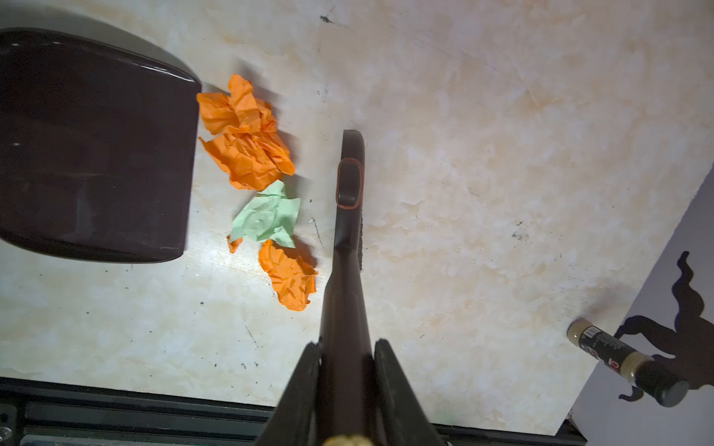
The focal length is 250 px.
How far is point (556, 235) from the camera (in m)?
0.335
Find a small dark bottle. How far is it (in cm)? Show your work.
Position in the image: (636, 364)
Edge pixels: (618, 373), (635, 349)
Apparent size = sqrt((635 - 618)^2 + (373 - 349)^2) = 29 px
Real size: about 3.5 cm
Depth = focal length * real size / apparent size = 250 * 3.5 / 29 = 30.2 cm
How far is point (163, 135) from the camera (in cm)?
22.8
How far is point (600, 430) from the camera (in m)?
0.449
